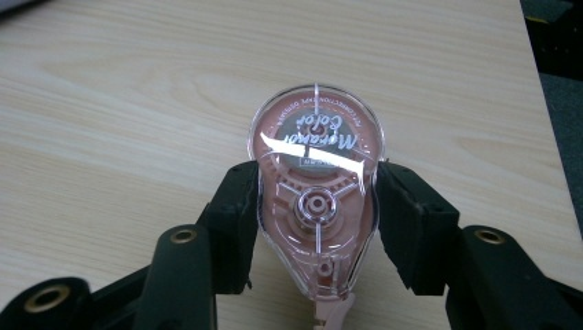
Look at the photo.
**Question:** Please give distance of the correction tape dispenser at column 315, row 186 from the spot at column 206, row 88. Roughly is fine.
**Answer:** ~12cm.

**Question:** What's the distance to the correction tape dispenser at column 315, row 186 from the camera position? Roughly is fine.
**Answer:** ~9cm.

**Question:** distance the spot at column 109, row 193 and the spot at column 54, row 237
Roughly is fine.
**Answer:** ~3cm.

